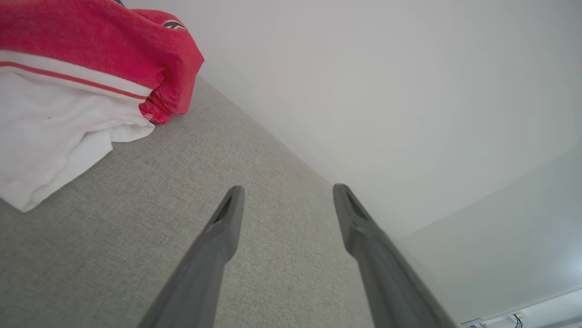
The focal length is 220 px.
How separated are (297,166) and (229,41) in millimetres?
320

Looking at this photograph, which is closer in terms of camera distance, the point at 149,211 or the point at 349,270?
the point at 149,211

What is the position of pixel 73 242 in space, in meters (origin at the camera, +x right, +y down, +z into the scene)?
(-0.146, 0.056, 0.144)

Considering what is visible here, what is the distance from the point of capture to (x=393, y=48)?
0.473m

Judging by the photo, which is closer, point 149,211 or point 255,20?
point 149,211

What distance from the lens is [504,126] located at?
1.836ft

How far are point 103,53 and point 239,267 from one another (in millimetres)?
210

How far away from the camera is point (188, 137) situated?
10.49 inches

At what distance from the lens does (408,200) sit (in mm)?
712

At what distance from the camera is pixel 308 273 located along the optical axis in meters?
0.254

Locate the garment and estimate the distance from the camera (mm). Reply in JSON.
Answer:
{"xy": [77, 82], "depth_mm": 164}

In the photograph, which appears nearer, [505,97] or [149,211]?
[149,211]

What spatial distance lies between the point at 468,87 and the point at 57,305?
0.722 metres

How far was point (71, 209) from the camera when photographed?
0.153 m

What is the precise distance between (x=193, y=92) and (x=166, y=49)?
0.163 metres

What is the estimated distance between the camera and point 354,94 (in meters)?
0.533

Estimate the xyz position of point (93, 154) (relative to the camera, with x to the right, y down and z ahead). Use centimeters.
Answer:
(-16.3, -0.3, 18.0)

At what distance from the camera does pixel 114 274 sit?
149 mm
